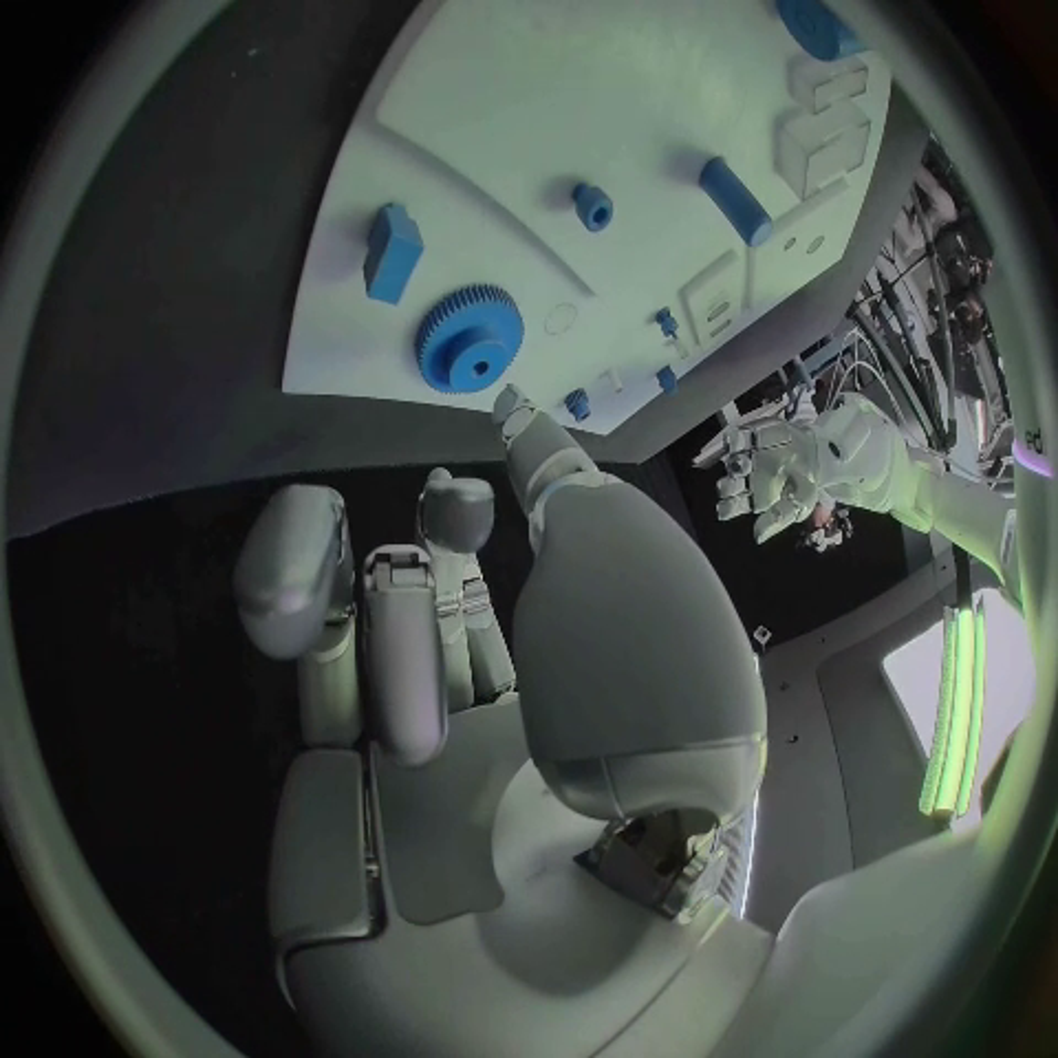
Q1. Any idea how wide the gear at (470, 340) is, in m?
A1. 0.056

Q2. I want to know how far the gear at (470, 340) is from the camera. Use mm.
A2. 131

